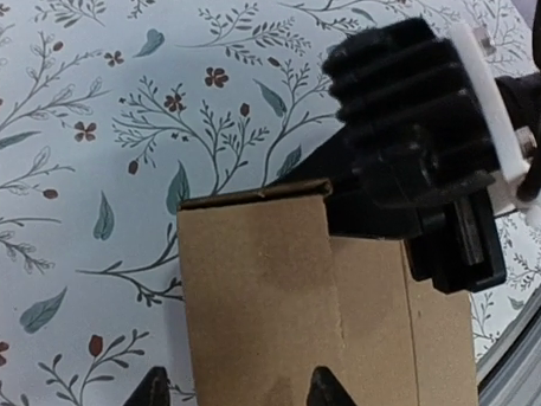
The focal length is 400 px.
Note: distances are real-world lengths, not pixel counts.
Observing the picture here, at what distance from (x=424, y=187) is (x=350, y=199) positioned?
0.077 m

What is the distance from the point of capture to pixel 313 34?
303mm

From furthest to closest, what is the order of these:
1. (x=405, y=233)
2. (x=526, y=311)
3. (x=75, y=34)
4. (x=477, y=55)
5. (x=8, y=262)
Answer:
1. (x=526, y=311)
2. (x=75, y=34)
3. (x=8, y=262)
4. (x=405, y=233)
5. (x=477, y=55)

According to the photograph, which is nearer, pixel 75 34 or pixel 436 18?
pixel 75 34

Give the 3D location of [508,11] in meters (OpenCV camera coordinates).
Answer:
(0.363, -0.278, 0.487)

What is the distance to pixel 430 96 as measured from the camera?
68 mm

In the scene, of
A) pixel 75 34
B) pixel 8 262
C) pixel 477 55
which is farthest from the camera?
pixel 75 34

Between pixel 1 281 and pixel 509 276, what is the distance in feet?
1.262

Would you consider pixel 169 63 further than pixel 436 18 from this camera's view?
No

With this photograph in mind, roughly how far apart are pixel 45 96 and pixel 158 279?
128mm

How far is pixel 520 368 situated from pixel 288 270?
30.9 centimetres

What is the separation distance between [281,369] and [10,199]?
0.167 metres

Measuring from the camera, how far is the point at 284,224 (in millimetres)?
132

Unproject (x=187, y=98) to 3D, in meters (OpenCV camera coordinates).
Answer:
(-0.052, -0.066, 0.245)

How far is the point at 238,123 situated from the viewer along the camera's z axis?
254 mm

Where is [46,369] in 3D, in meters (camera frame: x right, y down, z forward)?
(-0.112, 0.088, 0.173)

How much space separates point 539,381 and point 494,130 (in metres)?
0.372

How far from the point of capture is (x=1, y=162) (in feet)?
0.621

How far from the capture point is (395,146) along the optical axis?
0.068m

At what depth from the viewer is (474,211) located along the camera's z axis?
0.133 meters

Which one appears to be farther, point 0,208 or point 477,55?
point 0,208

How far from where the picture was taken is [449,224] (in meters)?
0.141

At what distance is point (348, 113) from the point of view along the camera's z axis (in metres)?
0.074
